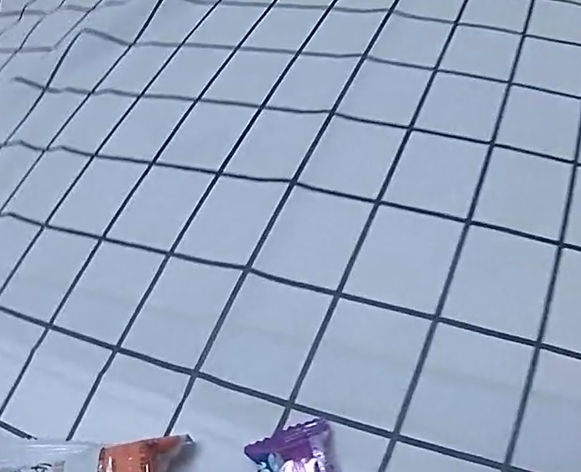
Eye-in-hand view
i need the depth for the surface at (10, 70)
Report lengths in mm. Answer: 401
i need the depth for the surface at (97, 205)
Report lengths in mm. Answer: 292
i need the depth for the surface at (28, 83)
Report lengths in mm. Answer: 371
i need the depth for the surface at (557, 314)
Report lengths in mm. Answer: 213
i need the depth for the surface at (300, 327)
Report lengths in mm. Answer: 229
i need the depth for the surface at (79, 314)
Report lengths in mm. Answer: 254
